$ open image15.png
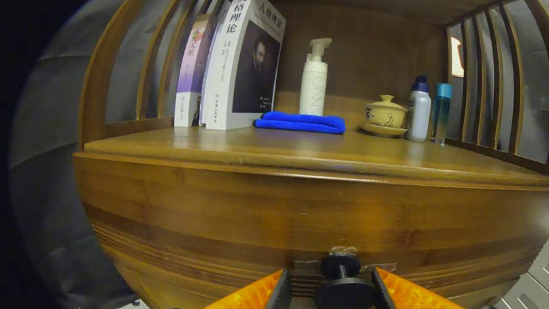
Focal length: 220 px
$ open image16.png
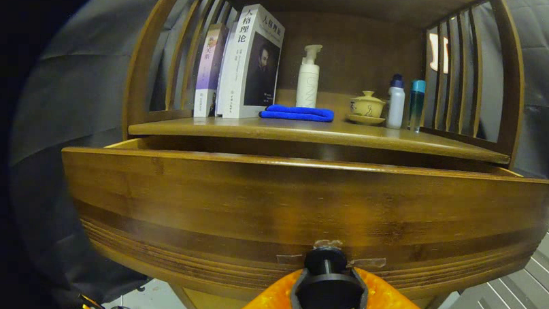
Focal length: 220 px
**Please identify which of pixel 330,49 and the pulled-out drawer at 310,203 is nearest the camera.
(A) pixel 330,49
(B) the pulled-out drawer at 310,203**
B

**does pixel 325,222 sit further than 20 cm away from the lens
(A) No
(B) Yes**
A

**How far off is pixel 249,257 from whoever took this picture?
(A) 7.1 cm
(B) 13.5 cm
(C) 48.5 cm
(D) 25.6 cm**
B

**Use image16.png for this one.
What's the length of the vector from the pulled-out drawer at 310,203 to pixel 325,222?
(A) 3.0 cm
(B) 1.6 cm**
B

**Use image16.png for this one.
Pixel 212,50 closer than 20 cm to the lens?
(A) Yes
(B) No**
B

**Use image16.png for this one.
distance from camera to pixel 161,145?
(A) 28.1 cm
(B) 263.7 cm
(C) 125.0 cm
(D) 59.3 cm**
A

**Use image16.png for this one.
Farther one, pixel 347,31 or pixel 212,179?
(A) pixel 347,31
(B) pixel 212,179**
A

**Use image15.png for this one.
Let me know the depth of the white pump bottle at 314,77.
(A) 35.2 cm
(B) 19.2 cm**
A

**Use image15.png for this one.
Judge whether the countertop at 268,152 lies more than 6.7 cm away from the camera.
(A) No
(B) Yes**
B

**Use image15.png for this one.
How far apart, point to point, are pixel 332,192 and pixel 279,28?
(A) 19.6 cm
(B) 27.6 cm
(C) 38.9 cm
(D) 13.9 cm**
C

